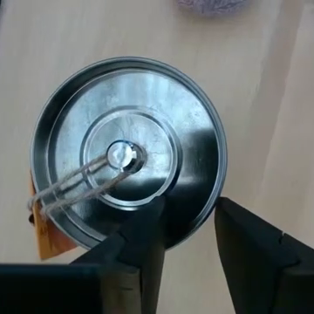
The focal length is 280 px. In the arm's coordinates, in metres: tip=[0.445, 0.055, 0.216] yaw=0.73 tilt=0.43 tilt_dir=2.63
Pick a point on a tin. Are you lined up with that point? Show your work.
Tin: at (128, 164)
Where the gripper would land: (189, 208)
Error right in the picture ≈ -0.019 m
Error up in the picture ≈ 0.017 m
Picture right, in the arm's axes = (cos(yaw), sin(yaw)) = (cos(0.73), sin(0.73)) = (0.745, 0.667)
Picture up, in the arm's axes = (-sin(yaw), cos(yaw)) = (-0.667, 0.745)
Move = error right × picture right + error up × picture up = -0.019 × (0.745, 0.667) + 0.017 × (-0.667, 0.745) = (-0.025, 0.000) m
New position = tip + move = (0.445, 0.055) + (-0.025, 0.000) = (0.420, 0.055) m
Length of the move = √((-0.025)² + 0.000²) = 0.025 m
Lined up (within 0.02 m)? 0.025 ≥ 0.02, so no
